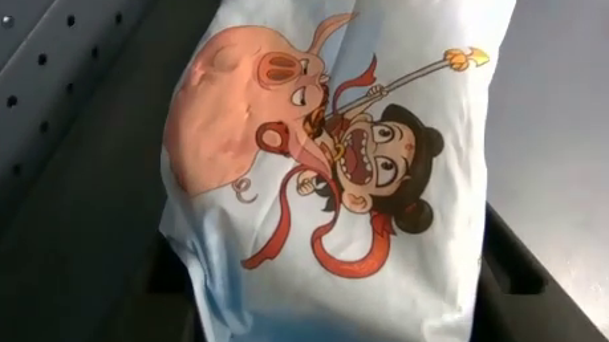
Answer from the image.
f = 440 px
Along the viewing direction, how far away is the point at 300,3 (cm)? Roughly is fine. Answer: 10cm
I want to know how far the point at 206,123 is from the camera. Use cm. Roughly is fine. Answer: 8cm
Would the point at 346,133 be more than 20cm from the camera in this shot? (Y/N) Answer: N
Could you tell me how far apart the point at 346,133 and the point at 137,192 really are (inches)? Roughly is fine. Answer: 7in
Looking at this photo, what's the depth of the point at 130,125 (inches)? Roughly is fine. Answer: 9in
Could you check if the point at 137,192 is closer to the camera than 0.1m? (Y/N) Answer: N
